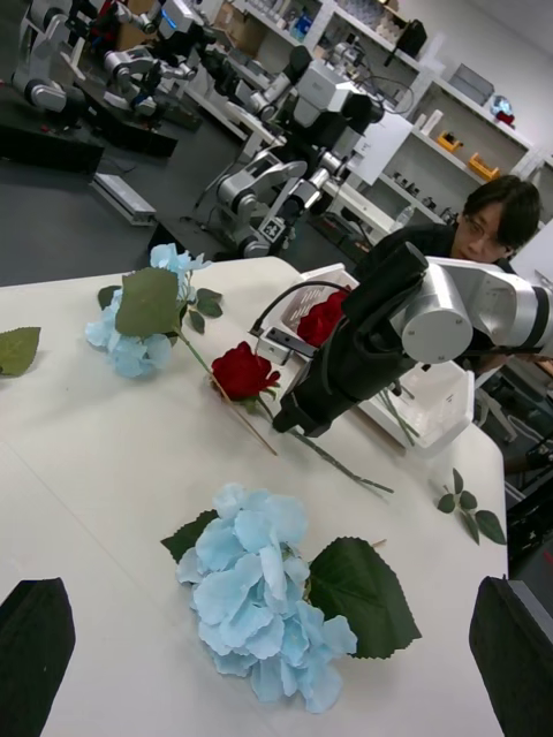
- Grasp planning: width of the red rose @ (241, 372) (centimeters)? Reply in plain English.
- The span of the red rose @ (241, 372) from edge to edge is 6.5 cm.
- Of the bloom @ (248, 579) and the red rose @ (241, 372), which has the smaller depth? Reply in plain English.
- For the bloom @ (248, 579) versus the red rose @ (241, 372), closer to the camera is the bloom.
